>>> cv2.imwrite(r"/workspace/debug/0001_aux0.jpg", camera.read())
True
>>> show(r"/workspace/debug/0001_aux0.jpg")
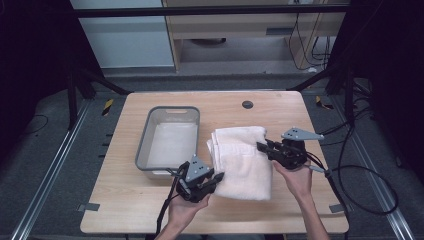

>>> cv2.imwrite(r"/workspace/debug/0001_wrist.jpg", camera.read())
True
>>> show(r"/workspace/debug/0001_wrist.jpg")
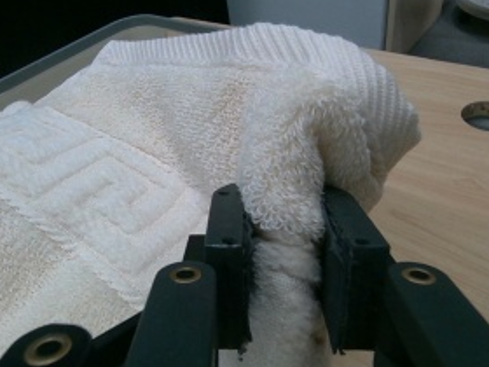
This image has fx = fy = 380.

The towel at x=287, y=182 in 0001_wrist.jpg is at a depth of 0.087 meters.
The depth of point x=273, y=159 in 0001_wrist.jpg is 0.088 meters.
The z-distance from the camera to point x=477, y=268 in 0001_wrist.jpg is 0.245 meters.
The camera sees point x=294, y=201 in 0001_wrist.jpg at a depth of 0.085 meters.
